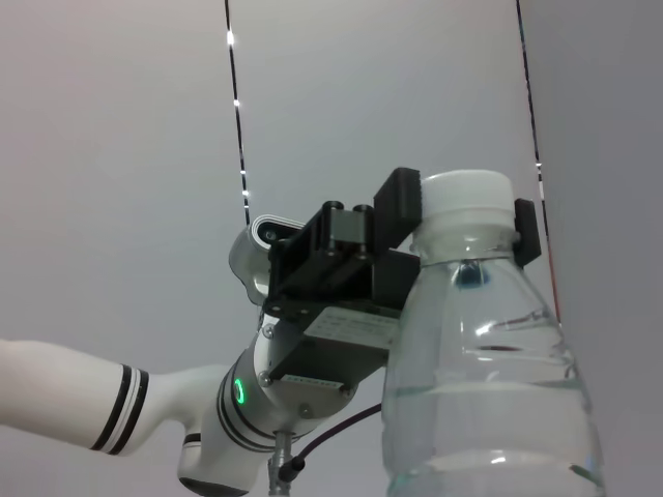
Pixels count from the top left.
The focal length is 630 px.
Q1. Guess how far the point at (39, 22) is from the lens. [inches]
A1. 30.1 in

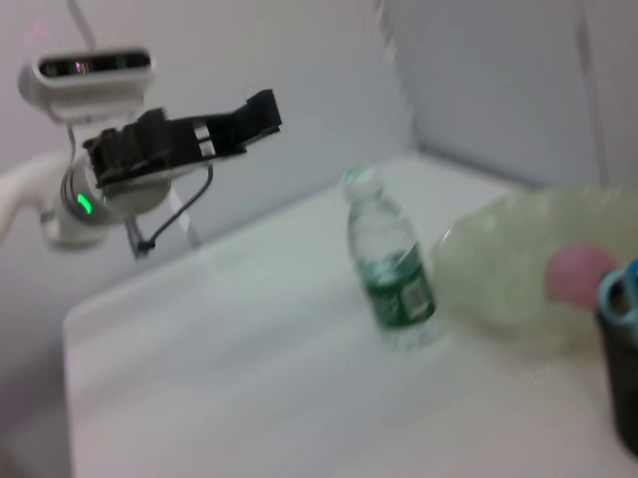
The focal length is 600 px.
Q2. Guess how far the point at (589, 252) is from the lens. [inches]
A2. 20.6 in

